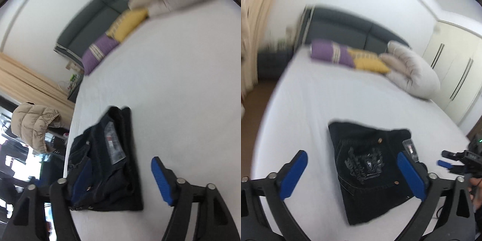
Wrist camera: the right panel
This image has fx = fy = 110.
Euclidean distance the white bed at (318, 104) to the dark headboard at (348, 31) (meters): 1.670
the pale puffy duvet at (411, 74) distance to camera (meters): 1.021
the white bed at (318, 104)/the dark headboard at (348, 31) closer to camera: white bed
